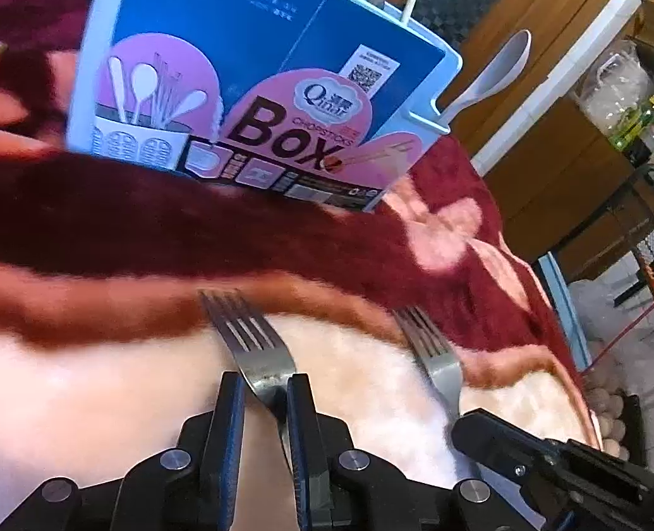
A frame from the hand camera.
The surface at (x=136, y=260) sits 5.2 inches from the camera.
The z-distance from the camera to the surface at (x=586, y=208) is 33.3 inches.
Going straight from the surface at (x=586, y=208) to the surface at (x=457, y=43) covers 29.1 inches.
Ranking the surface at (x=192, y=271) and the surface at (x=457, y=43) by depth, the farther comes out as the surface at (x=457, y=43).
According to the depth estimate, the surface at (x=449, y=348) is 7.6 inches from the camera.
